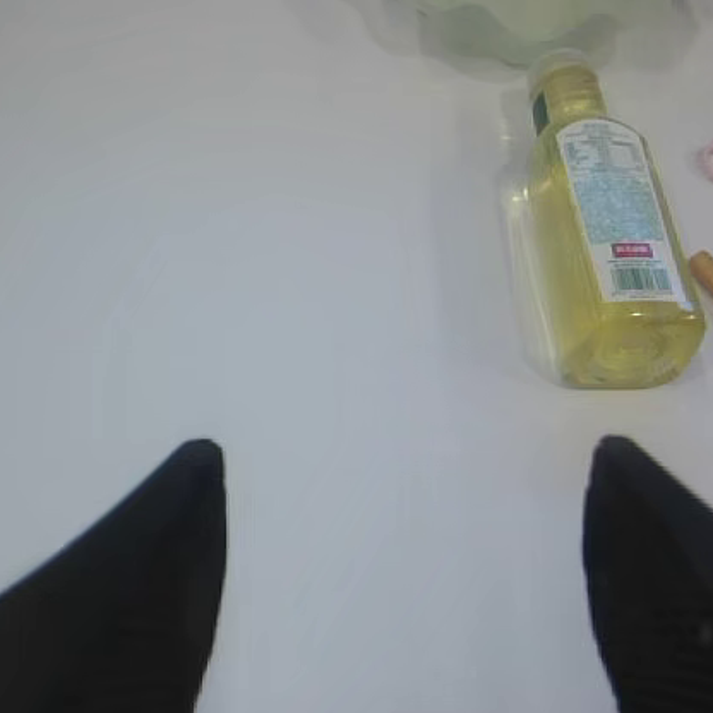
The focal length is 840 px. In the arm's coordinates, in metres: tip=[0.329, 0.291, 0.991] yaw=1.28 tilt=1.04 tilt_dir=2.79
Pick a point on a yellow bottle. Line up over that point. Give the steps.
Yellow bottle: pixel (605, 221)
Where the gripper would land: below the picture
Error right in the picture ~ 0.115 m
Error up in the picture ~ 0.216 m
Picture right, in the arm's axes = (cos(yaw), sin(yaw)) = (cos(1.28), sin(1.28)) = (0.287, 0.958)
Picture up, in the arm's axes = (-sin(yaw), cos(yaw)) = (-0.958, 0.287)
Move = error right * picture right + error up * picture up = 0.115 * (0.287, 0.958) + 0.216 * (-0.958, 0.287) = (-0.174, 0.172) m
Target = tip + move = (0.329, 0.291) + (-0.174, 0.172) = (0.155, 0.463) m
Distance to move = sqrt((-0.174)**2 + 0.172**2) = 0.245 m
Lined up before the move (within 0.02 m)? 0.245 >= 0.02, so no
